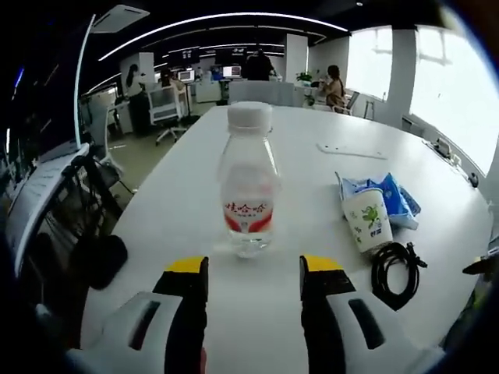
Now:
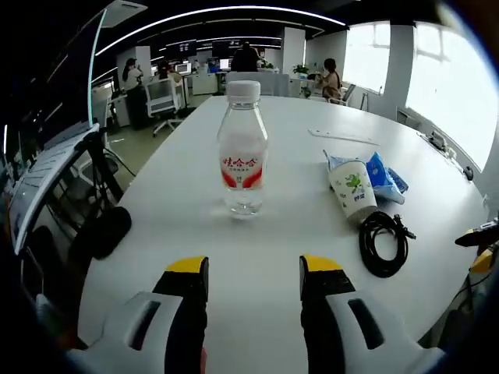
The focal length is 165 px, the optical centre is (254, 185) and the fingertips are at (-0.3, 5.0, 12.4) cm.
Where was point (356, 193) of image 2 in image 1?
[372, 228]
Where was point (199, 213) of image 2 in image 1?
[201, 246]
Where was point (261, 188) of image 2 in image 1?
[270, 228]
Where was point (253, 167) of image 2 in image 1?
[261, 212]
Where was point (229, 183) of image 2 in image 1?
[233, 227]
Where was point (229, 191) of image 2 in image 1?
[233, 233]
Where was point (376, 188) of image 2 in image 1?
[391, 217]
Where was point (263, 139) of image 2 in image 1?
[273, 173]
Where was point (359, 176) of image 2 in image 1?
[376, 208]
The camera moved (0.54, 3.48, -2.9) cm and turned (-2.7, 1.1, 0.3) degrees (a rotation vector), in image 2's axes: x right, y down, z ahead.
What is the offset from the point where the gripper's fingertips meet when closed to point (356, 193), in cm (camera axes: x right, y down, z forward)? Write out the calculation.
In image 1: (372, 228)
Lens distortion: too large to triangulate
Estimated depth ≈ 20.3 cm
Right of the camera ≈ 14.6 cm
Down from the camera ≈ 1.1 cm
Offset = (right, down, depth) - fingertips = (14.6, 1.1, 20.3) - (-0.3, 5.0, 12.4) = (14.9, -3.9, 7.9) cm
Between the fingers? no
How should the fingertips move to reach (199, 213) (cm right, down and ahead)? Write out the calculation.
In image 1: (201, 246)
Lens distortion: too large to triangulate
Estimated depth ≈ 23.5 cm
Right of the camera ≈ -8.1 cm
Down from the camera ≈ 4.2 cm
Offset = (right, down, depth) - fingertips = (-8.1, 4.2, 23.5) - (-0.3, 5.0, 12.4) = (-7.8, -0.8, 11.1) cm
Between the fingers? no
